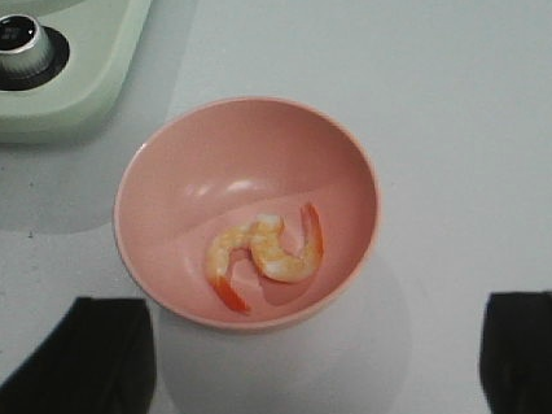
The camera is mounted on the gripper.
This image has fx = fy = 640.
Tell me how far into the scene the spot at pixel x=391, y=42 sits, measured from the camera.
A. 456 millimeters
B. 315 millimeters
A
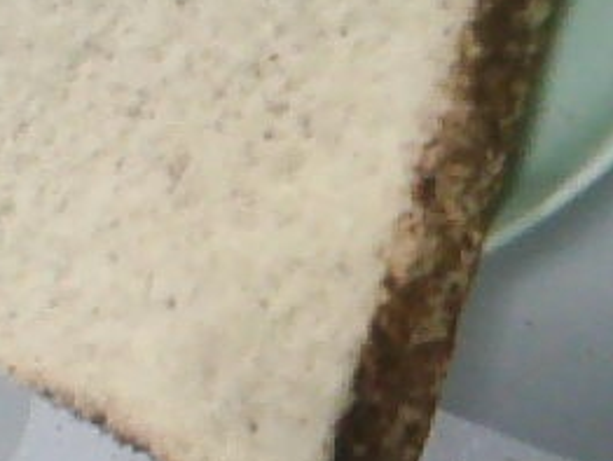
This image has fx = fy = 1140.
Tell me how far into the scene the spot at pixel x=78, y=188 sits, measured from the camera.
A. 49 millimeters
B. 91 millimeters
C. 26 millimeters
D. 172 millimeters
D
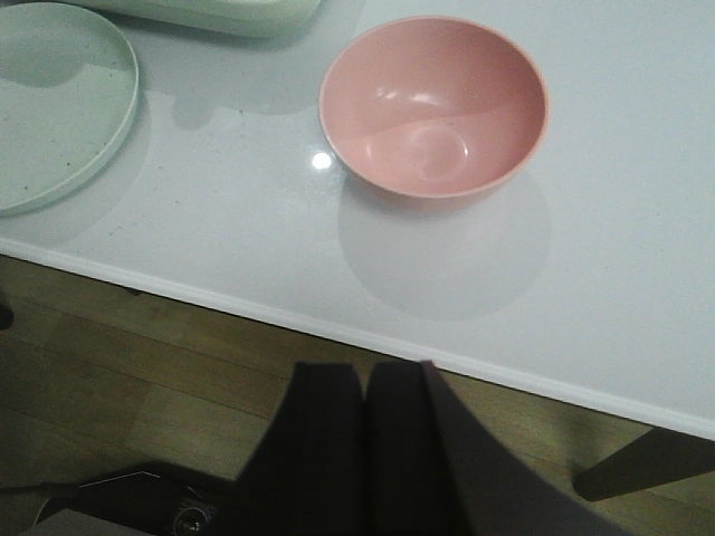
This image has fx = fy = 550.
Tell me how far into the scene the spot at pixel x=521, y=421 sits, measured from the camera.
A. 296 millimeters
B. 558 millimeters
C. 1050 millimeters
D. 1978 millimeters
C
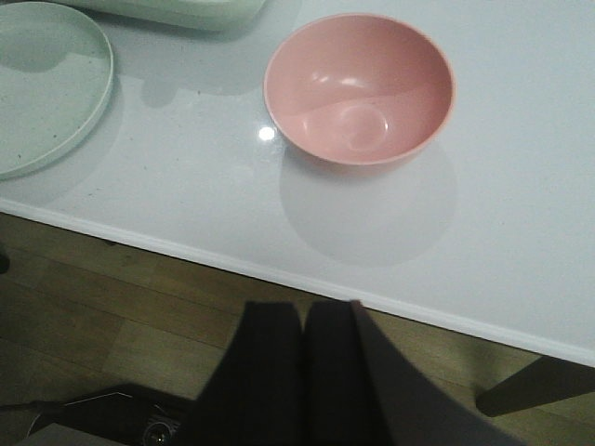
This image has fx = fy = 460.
Tell me how far into the scene the spot at pixel x=581, y=148 sits, measured from the camera.
A. 649 millimeters
B. 364 millimeters
C. 1159 millimeters
D. 2069 millimeters
B
